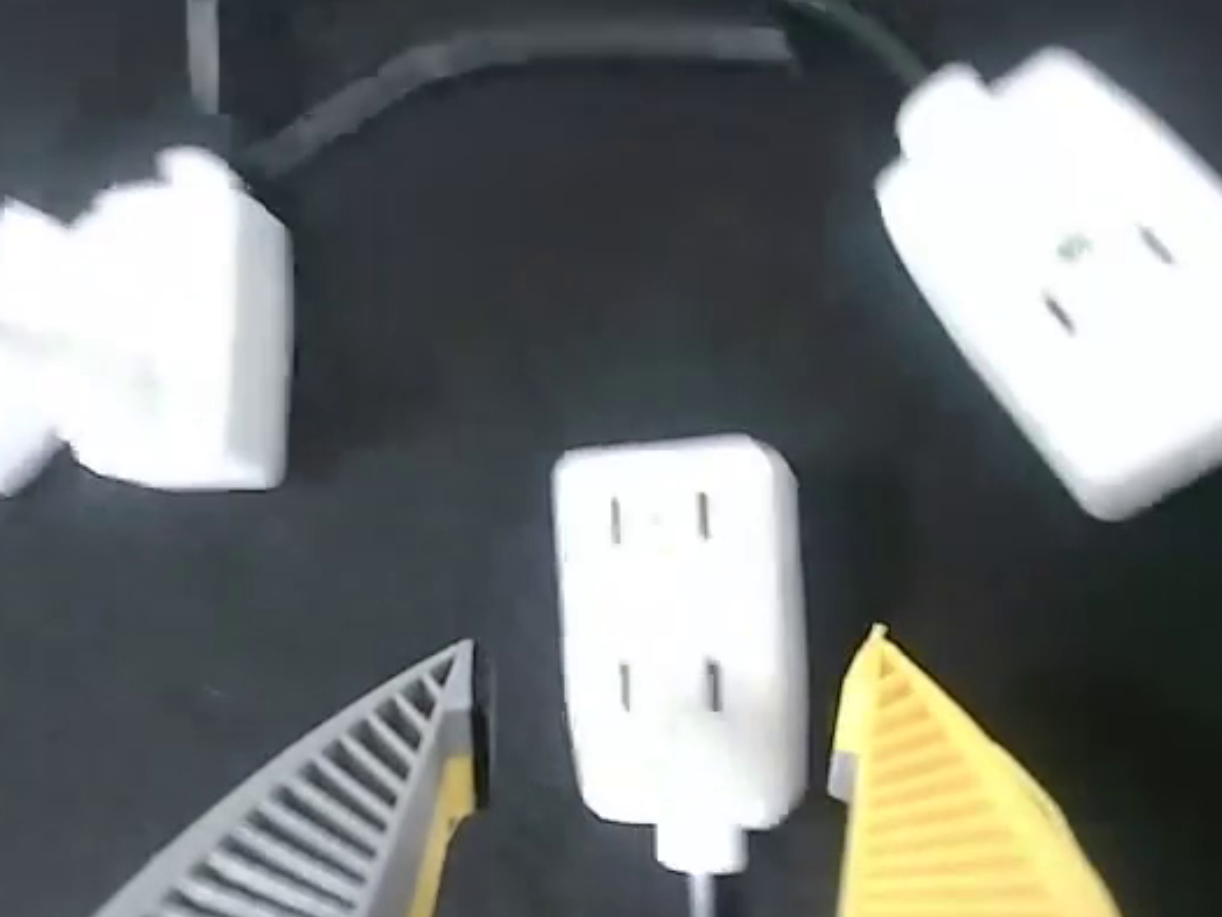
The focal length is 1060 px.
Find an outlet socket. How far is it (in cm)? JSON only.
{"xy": [679, 621], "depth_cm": 13.4}
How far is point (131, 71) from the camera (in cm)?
21.2
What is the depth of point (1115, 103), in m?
0.129
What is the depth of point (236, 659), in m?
0.187
